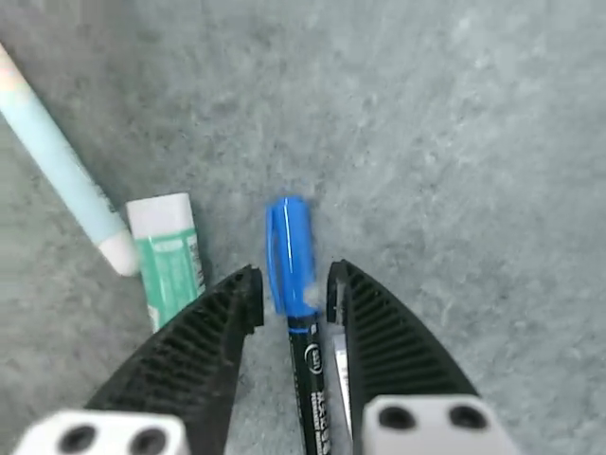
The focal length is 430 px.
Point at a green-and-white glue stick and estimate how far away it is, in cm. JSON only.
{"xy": [169, 266], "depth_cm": 13.6}
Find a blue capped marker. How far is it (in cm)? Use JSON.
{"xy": [289, 250], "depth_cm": 14.1}
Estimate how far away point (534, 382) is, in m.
0.156
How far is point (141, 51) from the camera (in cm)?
14.7
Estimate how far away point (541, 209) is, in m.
0.151
